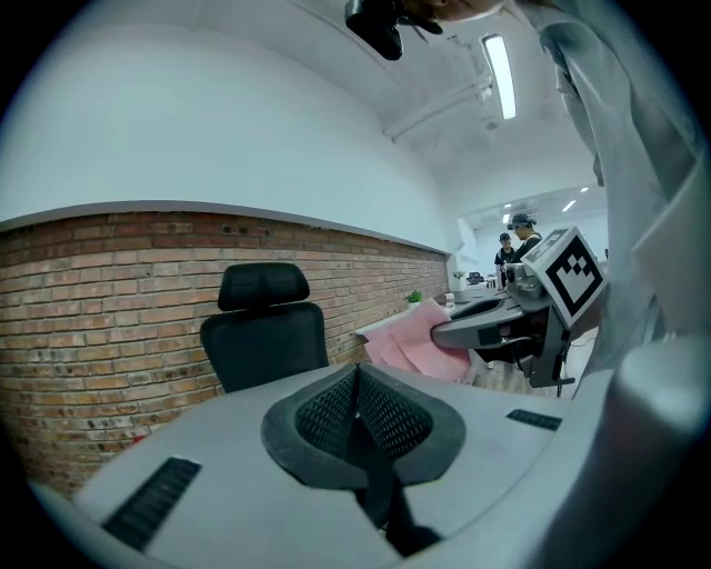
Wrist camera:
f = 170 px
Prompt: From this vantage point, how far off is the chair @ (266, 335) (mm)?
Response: It's roughly 697 mm from the lens.

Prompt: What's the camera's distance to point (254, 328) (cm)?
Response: About 67.5 cm from the camera.

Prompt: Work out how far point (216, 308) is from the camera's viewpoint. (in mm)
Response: Estimated at 653 mm.

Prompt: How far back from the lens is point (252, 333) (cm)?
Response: Maybe 66.1 cm.

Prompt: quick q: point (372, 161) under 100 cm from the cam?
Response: nope

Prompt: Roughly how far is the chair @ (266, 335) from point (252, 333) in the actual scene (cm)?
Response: Looks like 6.2 cm.

